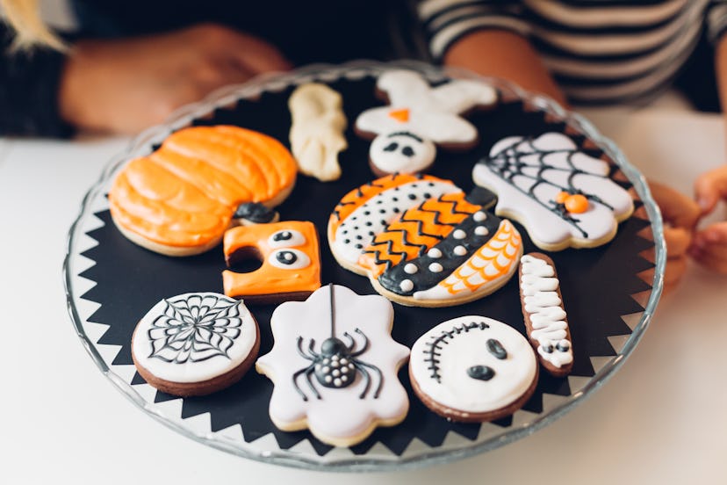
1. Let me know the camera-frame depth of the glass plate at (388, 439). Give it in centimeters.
approx. 52.8 centimeters
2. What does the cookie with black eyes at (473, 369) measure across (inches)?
approx. 2.6 inches
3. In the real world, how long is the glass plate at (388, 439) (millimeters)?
approx. 307 millimeters
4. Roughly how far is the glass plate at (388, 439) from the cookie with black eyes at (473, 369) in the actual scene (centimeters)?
approx. 5.6 centimeters
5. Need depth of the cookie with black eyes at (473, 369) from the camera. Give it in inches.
approx. 21.1 inches
